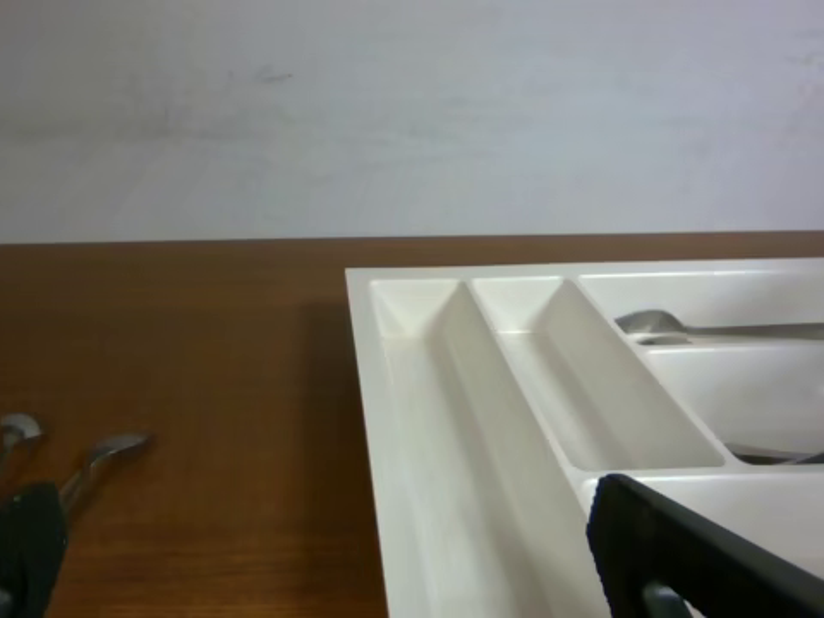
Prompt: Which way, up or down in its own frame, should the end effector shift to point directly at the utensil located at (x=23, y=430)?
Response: Down.

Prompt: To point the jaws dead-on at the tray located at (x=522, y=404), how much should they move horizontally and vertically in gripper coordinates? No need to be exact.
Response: 4 in right / 4 in down.

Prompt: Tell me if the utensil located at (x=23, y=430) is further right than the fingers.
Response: No.

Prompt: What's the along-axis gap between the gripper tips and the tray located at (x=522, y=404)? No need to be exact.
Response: 7 in.

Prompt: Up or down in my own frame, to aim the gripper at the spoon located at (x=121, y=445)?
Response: Down.

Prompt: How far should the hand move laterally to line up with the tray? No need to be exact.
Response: 4 in right.

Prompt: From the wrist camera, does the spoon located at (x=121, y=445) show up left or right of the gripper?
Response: Left.

